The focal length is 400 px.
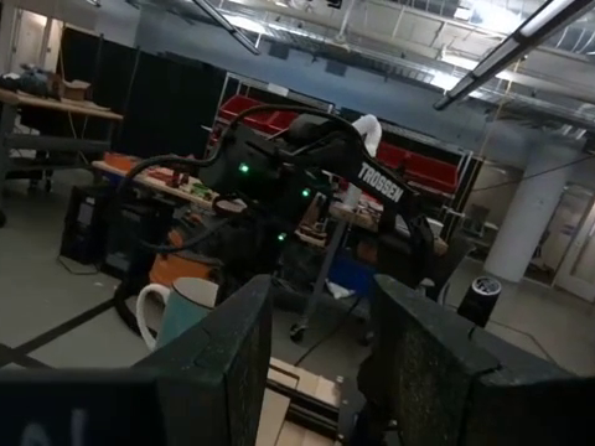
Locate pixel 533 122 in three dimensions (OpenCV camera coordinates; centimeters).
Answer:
(291.6, -124.7, 497.7)

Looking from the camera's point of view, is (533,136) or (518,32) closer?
(518,32)

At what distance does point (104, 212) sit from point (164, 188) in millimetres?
436

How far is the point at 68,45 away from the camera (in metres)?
4.123

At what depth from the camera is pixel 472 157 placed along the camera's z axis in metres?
4.332

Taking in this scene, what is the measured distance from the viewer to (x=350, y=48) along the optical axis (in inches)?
183.51

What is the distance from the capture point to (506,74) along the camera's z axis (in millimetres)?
4128

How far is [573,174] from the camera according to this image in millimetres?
5048

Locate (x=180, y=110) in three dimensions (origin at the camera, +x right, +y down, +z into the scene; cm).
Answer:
(-122.8, -117.4, 419.2)

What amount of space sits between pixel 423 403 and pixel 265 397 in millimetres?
526

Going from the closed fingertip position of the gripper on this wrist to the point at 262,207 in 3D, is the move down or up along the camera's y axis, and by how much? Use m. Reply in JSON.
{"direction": "up", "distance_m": 0.037}

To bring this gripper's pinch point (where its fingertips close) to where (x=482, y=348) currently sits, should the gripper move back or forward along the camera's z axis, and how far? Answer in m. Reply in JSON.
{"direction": "back", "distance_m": 0.044}

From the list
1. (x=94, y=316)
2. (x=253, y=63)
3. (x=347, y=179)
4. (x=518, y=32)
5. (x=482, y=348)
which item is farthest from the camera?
(x=253, y=63)

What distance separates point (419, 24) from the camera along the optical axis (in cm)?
411.2

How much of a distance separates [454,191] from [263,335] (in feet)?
14.085

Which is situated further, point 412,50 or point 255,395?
point 412,50

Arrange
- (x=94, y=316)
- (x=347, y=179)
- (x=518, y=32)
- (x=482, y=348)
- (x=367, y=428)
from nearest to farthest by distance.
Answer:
(x=482, y=348) < (x=347, y=179) < (x=367, y=428) < (x=94, y=316) < (x=518, y=32)

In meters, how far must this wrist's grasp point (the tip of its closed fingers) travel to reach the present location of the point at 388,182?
0.446

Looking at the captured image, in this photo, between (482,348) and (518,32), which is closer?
(482,348)

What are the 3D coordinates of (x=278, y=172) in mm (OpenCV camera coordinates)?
(-21, -53, 429)

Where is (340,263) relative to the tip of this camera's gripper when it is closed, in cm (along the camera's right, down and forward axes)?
(29.7, 26.9, 277.4)

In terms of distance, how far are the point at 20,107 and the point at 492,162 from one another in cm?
504.2

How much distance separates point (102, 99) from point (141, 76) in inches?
18.80

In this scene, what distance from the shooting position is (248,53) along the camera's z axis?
4964 mm

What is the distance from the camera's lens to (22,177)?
3426 mm

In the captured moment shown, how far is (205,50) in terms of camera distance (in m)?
4.954

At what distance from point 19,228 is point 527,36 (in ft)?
12.518
